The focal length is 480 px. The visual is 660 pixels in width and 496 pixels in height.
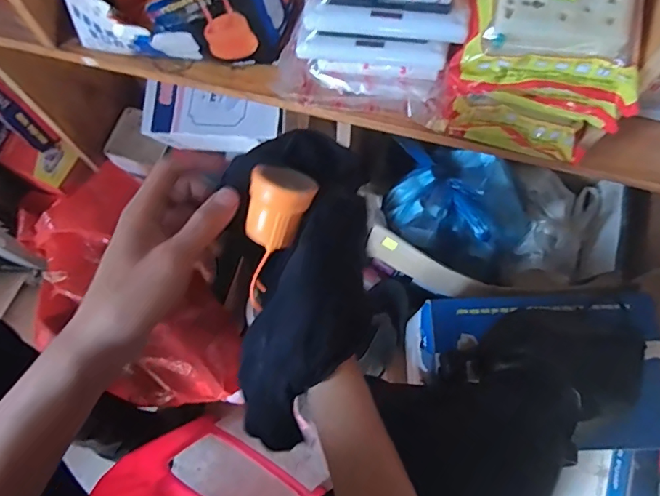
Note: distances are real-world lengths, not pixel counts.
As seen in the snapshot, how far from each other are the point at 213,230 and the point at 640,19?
378mm

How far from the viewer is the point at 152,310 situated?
0.33 m

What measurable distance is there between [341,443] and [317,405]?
0.111 feet

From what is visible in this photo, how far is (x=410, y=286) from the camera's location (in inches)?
35.50

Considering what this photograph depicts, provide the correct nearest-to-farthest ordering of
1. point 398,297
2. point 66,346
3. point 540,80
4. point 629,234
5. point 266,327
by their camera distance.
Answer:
point 66,346 < point 266,327 < point 540,80 < point 629,234 < point 398,297

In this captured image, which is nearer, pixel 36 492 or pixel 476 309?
pixel 36 492

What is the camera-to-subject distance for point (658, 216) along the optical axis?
70.9 centimetres

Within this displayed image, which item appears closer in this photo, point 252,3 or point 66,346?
point 66,346

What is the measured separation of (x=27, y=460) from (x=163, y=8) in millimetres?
394

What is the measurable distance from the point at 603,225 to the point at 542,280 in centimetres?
13.7

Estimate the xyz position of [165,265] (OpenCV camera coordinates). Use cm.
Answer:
(-10.9, 1.2, 32.1)

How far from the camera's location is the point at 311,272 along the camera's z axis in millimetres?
333

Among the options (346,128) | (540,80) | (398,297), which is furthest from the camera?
(398,297)

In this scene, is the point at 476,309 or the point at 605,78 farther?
the point at 476,309

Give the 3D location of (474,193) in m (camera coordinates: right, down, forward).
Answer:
(0.227, -0.085, 0.751)

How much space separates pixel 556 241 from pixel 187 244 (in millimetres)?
617

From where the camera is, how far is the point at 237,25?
0.51 m

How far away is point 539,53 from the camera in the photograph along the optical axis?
387 millimetres

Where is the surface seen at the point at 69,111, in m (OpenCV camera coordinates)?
(-0.438, -0.229, 0.816)

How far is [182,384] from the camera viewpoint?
88.2cm

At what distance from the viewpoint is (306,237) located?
1.099ft

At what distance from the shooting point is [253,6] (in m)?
0.50

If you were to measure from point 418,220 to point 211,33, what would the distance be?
39.9 cm
